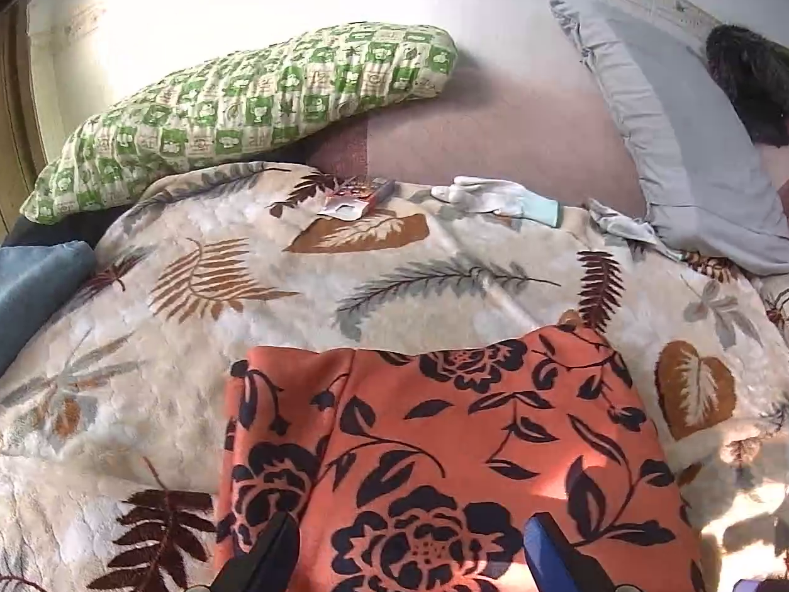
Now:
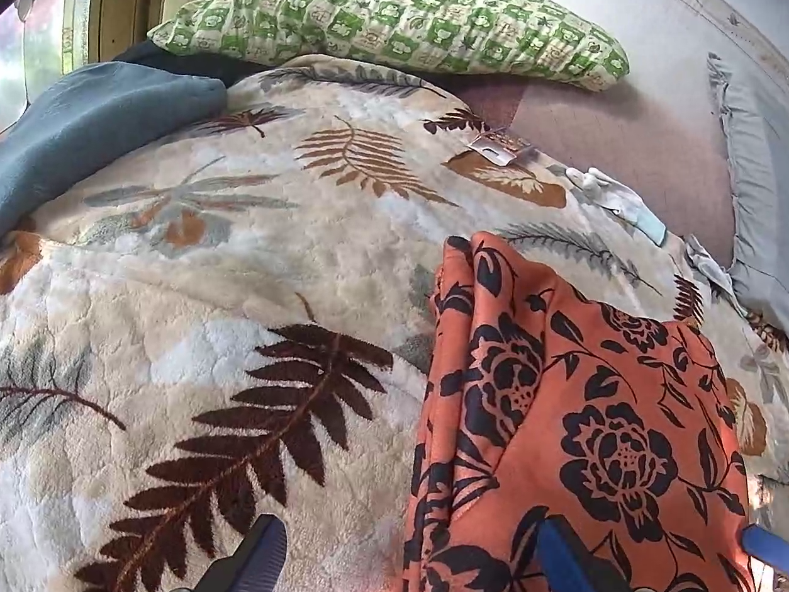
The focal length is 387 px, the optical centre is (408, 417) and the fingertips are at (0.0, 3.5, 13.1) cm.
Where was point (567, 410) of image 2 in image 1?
[335, 527]
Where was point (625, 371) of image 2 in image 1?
[434, 440]
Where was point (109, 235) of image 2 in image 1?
[20, 436]
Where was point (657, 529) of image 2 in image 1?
out of view
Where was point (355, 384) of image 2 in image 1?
[192, 530]
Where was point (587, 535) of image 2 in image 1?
out of view
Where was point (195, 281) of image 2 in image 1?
[67, 475]
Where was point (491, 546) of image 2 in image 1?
out of view
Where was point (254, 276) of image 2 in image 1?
[108, 455]
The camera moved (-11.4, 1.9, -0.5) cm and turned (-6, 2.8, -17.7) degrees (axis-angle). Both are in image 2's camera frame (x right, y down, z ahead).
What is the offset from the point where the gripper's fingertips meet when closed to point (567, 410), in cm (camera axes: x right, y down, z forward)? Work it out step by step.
In image 1: (335, 527)
Lens distortion: small
With the camera's turn undone = (335, 527) rotated by (6, -2.8, 17.7) degrees = (293, 456)
Parallax in x = 293 − 567 = -274 px
Pixels from centre = 293 − 408 = -115 px
Depth = (focal length × move right − pixels from centre × move ahead) / parallax = (387 × (-11.4) − (-115) × (-0.5)) / (-274) = (-4411.8 − 57.5) / (-274) = -4469.3 / (-274) = 16.3 cm
Right of the camera ≈ 7.1 cm
Down from the camera ≈ -0.3 cm
Offset = (right, down, depth) − fingertips = (7.1, -0.3, 16.3) − (0.0, 3.5, 13.1) = (7.1, -3.8, 3.2) cm
If I closed now, would that point be between the fingertips? no
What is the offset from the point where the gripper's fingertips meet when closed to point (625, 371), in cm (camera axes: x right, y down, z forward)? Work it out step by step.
In image 1: (434, 440)
Lens distortion: too large to triangulate
Depth ≈ 18.5 cm
Right of the camera ≈ 11.7 cm
Down from the camera ≈ -2.5 cm
Offset = (right, down, depth) − fingertips = (11.7, -2.5, 18.5) − (0.0, 3.5, 13.1) = (11.7, -6.0, 5.4) cm
If I closed now, would that point be between the fingertips? no
